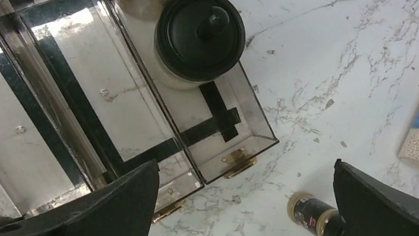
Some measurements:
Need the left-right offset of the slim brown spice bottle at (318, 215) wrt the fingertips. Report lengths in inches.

right: 2.9

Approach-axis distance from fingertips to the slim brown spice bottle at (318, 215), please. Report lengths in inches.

2.2

